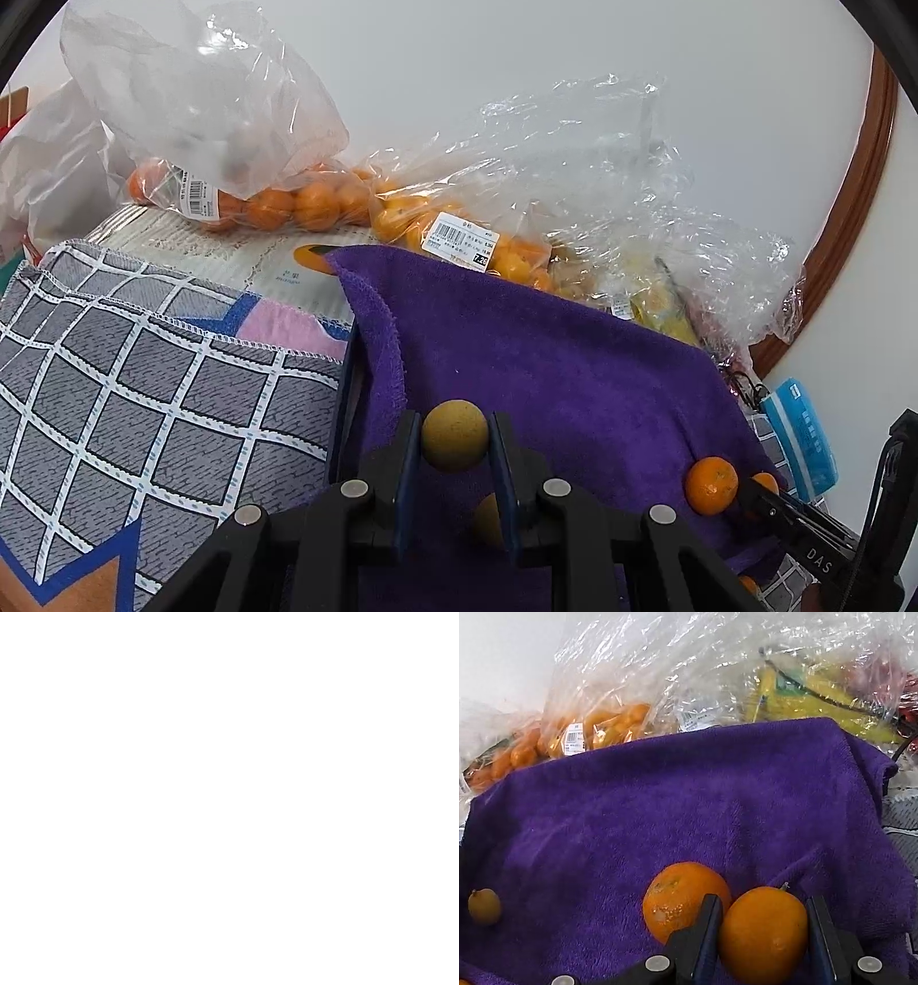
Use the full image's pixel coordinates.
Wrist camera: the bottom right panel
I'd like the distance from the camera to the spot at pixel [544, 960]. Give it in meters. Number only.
0.160
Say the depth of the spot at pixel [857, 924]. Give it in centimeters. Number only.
10.1
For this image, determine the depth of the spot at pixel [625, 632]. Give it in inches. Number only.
12.2
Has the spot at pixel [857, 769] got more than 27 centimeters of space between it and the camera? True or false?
false
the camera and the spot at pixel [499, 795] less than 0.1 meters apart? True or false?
false
